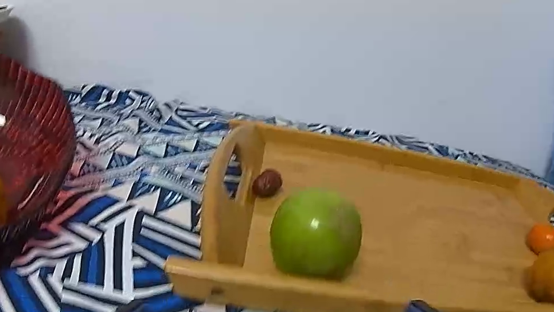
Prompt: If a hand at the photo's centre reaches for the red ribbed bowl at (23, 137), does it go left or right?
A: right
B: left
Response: B

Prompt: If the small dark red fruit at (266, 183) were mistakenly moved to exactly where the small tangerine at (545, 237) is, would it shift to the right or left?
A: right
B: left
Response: A

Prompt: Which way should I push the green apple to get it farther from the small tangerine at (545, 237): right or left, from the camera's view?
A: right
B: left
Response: B

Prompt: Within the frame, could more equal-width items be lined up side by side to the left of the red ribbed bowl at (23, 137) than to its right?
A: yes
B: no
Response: B

